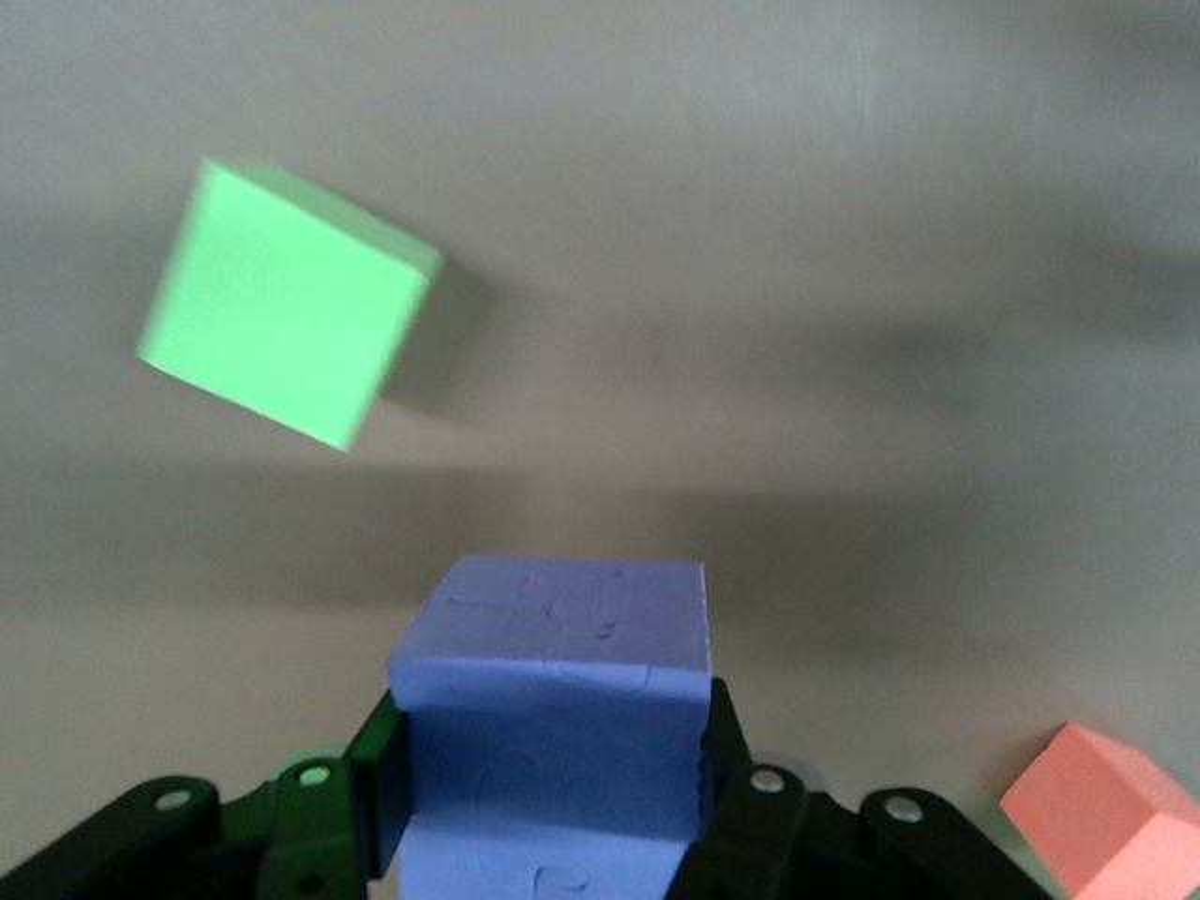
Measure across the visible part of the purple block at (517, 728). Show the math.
Physical size ≈ 5.6 cm
Edge pixels: (411, 728), (704, 728)
Size in pixels = 704 - 411 = 293 px
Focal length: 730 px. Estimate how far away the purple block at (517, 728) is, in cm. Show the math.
Distance from the camera = focal length * physical size / size in pixels = 730 * 5.6 / 293 = 14.0 cm
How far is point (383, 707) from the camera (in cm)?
14.0
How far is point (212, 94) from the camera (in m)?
0.232
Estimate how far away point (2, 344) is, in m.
0.251
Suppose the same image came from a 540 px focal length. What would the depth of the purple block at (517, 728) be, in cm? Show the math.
Distance from the camera = focal length * physical size / size in pixels = 540 * 5.6 / 293 = 10.3 cm
